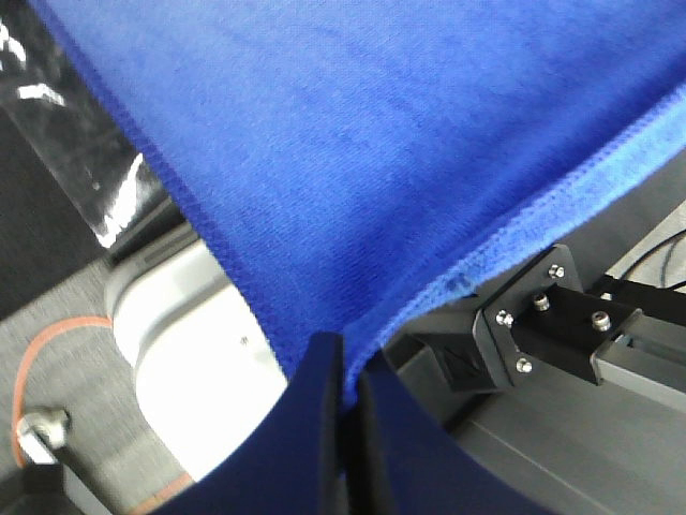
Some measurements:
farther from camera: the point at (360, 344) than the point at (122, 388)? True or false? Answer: false
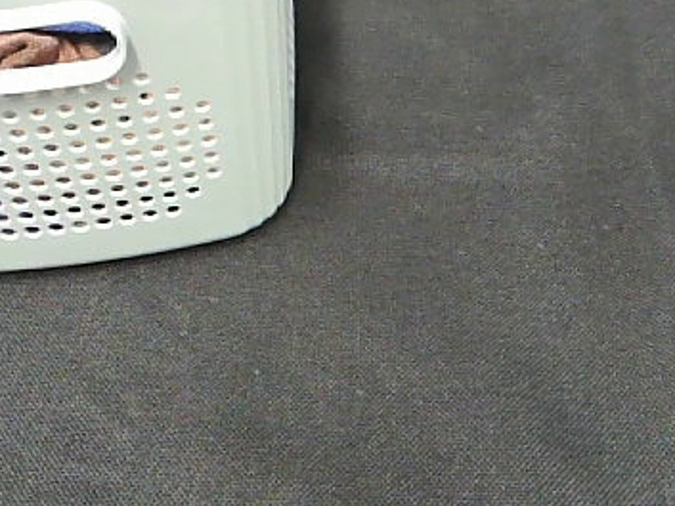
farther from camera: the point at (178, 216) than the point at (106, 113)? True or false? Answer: true
